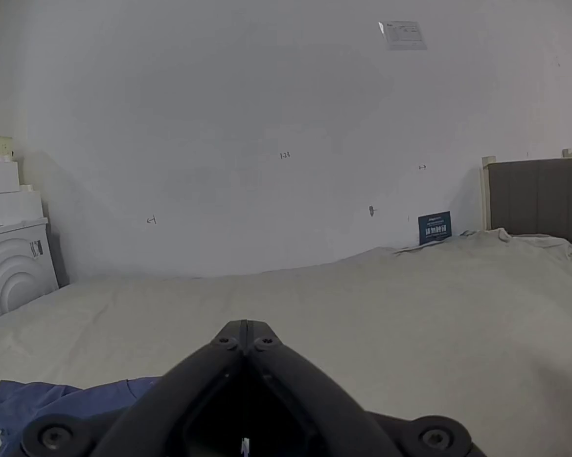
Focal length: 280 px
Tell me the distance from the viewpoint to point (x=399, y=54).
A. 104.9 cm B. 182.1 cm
A. 104.9 cm
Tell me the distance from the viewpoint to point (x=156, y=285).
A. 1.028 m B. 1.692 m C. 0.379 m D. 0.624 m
A. 1.028 m
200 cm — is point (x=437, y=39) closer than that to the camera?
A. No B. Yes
B. Yes
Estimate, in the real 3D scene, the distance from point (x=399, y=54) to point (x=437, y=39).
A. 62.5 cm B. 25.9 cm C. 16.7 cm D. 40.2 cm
B. 25.9 cm
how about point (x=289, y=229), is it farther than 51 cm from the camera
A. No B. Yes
B. Yes
